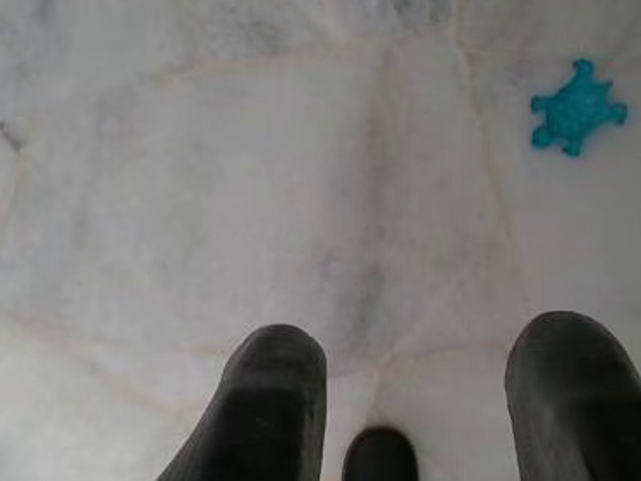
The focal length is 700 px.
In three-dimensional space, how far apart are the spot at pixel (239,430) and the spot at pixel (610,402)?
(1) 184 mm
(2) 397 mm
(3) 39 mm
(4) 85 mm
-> (3) 39 mm
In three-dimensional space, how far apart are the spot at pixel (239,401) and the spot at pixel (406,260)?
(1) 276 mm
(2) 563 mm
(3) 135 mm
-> (2) 563 mm
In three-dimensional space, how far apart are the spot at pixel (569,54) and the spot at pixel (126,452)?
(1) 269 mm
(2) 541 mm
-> (2) 541 mm
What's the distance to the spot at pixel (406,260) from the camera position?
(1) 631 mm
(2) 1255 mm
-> (1) 631 mm
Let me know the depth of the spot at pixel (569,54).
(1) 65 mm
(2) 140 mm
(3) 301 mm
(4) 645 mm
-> (4) 645 mm
